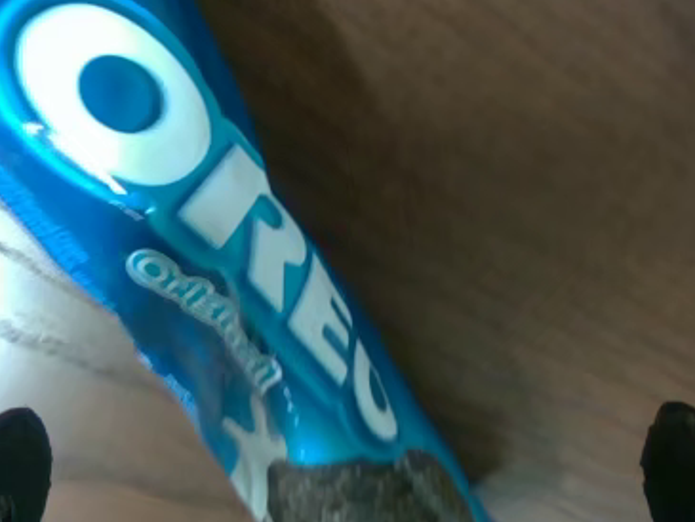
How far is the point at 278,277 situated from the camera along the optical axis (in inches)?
4.10

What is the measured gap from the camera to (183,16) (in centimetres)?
10.0

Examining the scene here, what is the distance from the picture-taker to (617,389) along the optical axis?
0.160m

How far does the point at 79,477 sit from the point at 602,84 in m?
0.152

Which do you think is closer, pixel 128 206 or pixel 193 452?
pixel 128 206

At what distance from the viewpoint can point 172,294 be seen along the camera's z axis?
0.330 feet

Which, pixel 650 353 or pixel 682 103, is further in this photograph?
pixel 650 353

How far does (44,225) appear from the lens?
9.9cm

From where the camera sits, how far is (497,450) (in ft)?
0.530

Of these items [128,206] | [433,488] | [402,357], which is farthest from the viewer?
[402,357]

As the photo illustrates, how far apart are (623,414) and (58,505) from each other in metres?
0.144

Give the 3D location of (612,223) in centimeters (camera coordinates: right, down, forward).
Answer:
(6.2, -0.9, 14.4)

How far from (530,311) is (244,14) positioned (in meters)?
0.093

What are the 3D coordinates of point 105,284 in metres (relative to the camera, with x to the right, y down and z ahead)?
(-0.040, 0.004, 0.102)

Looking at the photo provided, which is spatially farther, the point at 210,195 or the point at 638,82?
the point at 638,82

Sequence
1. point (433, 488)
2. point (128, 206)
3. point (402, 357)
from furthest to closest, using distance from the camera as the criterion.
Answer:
point (402, 357)
point (433, 488)
point (128, 206)

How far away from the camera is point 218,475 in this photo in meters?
0.155

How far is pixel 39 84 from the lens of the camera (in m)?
0.089

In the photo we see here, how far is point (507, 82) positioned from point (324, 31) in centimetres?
4.1

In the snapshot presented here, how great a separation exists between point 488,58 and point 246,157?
0.059 metres

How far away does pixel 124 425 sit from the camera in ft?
0.484

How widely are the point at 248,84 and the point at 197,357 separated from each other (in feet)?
0.185

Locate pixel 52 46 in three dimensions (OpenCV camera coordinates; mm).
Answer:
(-43, -31, 88)
